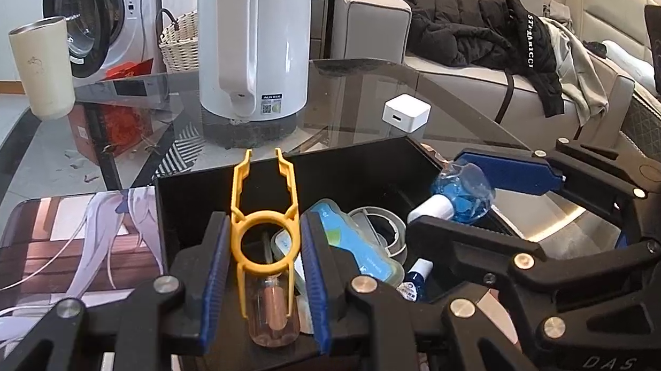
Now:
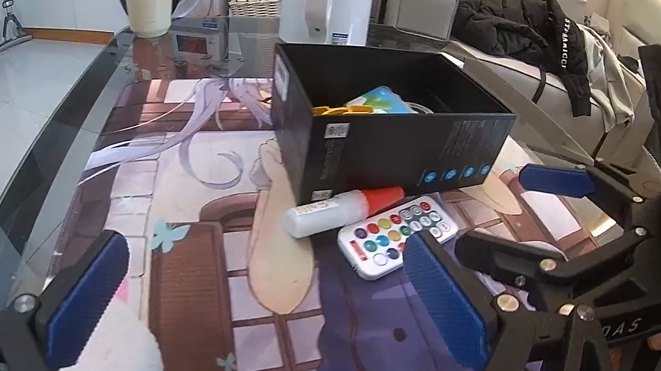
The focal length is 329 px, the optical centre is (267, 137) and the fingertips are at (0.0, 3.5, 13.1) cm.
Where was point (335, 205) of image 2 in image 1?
out of view
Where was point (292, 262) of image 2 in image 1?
out of view
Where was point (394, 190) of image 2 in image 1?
out of view
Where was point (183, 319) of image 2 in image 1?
out of view
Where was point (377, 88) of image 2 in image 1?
[317, 204]
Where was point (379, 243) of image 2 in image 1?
out of view
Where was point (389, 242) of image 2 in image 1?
out of view
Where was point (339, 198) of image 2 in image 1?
out of view
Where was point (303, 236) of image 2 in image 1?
out of view
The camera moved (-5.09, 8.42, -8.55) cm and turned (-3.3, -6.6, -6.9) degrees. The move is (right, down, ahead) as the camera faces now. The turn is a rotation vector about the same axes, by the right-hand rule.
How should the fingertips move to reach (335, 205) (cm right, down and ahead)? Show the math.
In image 1: out of view, so can't triangulate
Estimated depth ≈ 19.4 cm
Right of the camera = (x - centre x) * depth / focal length = (335 - 267) * 19.4 / 329 = 4.0 cm
Down from the camera = (y - centre y) * depth / focal length = (205 - 137) * 19.4 / 329 = 4.0 cm
From the fingertips = (right, down, depth) - fingertips = (4.0, 4.0, 19.4) - (0.0, 3.5, 13.1) = (4.0, 0.5, 6.3) cm
Between the fingers? no
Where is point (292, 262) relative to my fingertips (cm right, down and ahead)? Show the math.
In image 1: out of view, so can't triangulate
Estimated depth ≈ 18.2 cm
Right of the camera ≈ 1.5 cm
Down from the camera ≈ 7.3 cm
From the fingertips = (right, down, depth) - fingertips = (1.5, 7.3, 18.2) - (0.0, 3.5, 13.1) = (1.5, 3.8, 5.1) cm
Between the fingers? no
